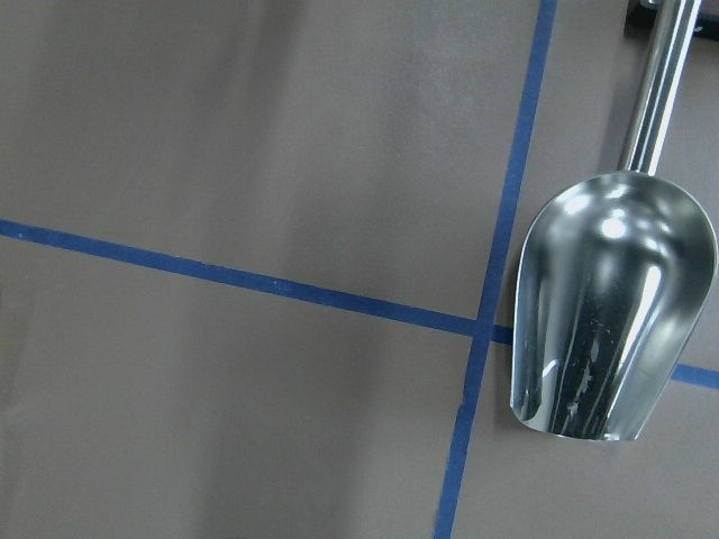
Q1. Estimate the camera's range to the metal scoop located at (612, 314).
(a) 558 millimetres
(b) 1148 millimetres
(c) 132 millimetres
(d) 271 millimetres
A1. d

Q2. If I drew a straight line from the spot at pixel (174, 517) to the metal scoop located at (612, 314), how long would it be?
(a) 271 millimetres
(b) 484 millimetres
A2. a

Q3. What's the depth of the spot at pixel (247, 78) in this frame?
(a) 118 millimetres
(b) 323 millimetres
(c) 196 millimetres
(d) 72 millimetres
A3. b

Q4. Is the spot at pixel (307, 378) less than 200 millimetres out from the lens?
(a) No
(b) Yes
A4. a

